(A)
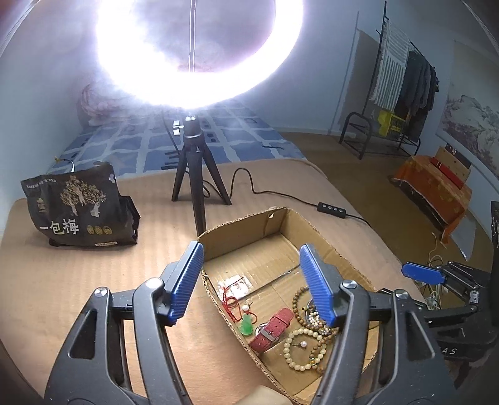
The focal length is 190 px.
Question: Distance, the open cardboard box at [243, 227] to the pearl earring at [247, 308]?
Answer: 4.7 in

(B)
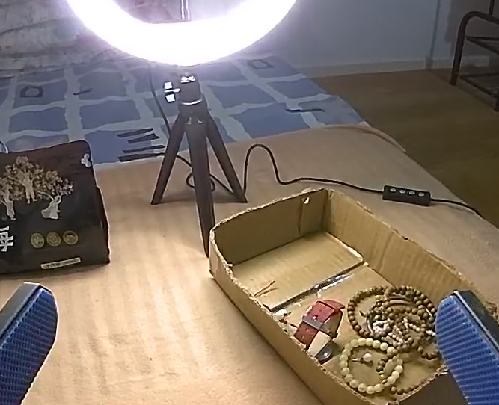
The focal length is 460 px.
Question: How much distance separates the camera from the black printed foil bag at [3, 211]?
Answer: 17.8 in

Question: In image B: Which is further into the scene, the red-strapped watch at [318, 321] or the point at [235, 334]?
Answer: The point at [235, 334]

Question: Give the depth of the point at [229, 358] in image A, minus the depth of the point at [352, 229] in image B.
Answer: -13.9 in

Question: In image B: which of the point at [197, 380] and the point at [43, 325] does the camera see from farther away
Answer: The point at [197, 380]

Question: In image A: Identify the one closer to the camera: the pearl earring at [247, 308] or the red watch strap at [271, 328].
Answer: The red watch strap

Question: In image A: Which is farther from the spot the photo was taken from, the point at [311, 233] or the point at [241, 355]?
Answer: The point at [311, 233]

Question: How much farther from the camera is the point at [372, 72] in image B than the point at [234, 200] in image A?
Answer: 66.0 in

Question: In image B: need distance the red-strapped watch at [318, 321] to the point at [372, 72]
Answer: 75.9 in

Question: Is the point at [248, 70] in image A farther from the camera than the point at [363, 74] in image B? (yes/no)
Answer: No

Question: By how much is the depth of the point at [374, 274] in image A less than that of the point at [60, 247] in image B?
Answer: 7.6 in

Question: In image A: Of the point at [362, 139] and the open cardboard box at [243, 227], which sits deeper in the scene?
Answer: The point at [362, 139]

